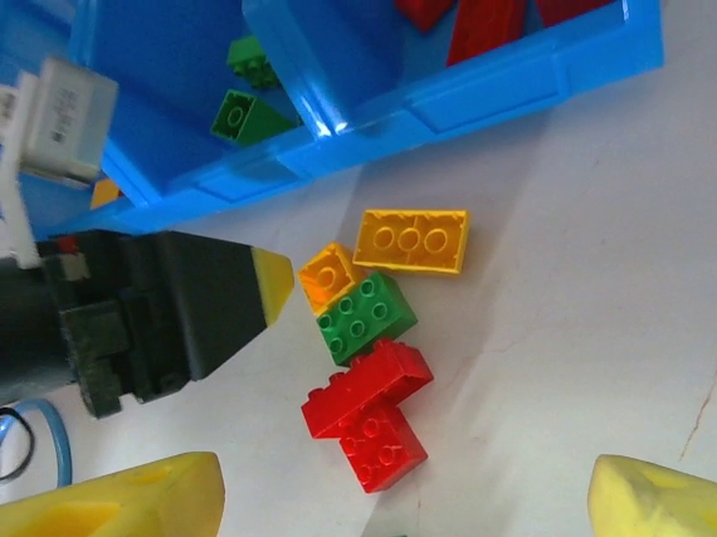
Comparing the red lego at (487, 24) with the yellow brick at (398, 239), the object closer to the gripper's fingertips is the yellow brick.
The translation of the red lego at (487, 24) that puts it where the green studded plastic brick at (372, 313) is, in camera coordinates, is 6.1 cm to the left, 15.4 cm down and 0.1 cm back.
